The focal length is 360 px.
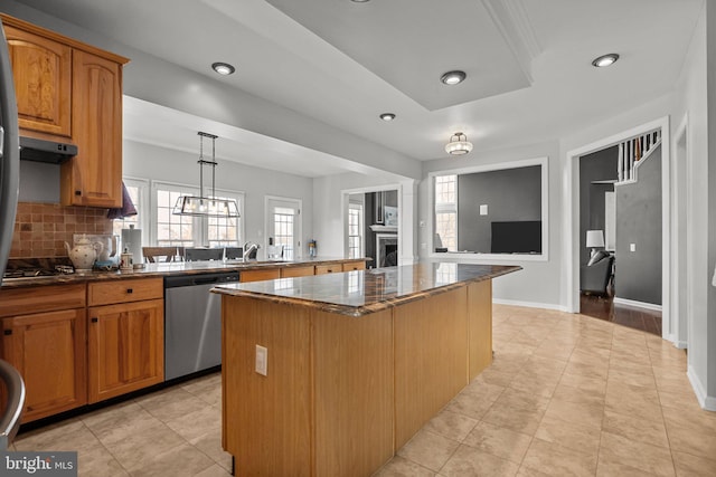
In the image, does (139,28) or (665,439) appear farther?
(139,28)

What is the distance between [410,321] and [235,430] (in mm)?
1007

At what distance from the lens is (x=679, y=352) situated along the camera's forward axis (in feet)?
11.2

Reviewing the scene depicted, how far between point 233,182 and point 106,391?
4.75 m

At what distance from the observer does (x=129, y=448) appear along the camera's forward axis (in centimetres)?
192

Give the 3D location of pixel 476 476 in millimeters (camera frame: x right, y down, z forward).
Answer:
(548, 1107, 1679)

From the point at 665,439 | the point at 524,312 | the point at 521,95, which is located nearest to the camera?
the point at 665,439

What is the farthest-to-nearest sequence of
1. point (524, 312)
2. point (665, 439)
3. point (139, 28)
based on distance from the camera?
point (524, 312)
point (139, 28)
point (665, 439)

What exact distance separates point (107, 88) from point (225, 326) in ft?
6.45

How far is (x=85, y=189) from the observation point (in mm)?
2461

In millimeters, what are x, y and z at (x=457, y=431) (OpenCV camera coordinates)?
(565, 1103, 2061)

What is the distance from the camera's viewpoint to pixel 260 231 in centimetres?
701

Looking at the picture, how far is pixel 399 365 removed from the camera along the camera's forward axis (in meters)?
1.87

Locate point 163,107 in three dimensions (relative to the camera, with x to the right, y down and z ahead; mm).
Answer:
(-1569, -1058, 2922)

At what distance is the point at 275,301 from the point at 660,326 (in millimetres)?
5011

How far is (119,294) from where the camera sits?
7.86ft

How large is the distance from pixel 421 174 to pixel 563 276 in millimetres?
2885

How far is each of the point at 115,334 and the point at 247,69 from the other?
2278mm

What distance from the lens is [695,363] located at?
263 cm

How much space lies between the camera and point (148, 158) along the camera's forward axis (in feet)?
17.9

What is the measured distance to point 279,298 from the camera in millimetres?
1430

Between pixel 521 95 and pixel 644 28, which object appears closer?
pixel 644 28
